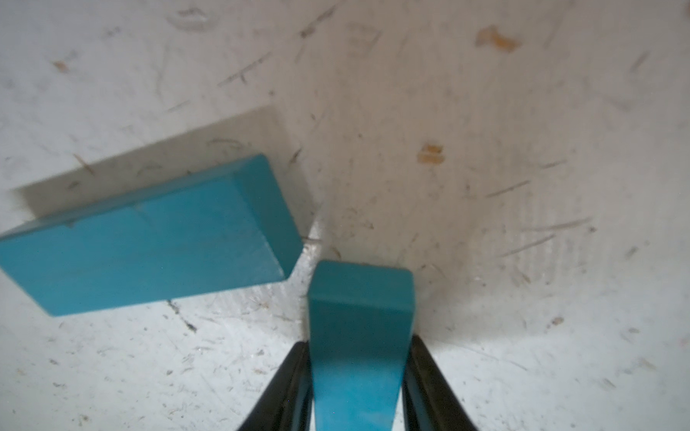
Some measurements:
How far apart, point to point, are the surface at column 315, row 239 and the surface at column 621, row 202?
3 in
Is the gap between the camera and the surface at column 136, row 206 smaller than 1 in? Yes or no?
no
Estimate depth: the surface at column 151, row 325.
4 in
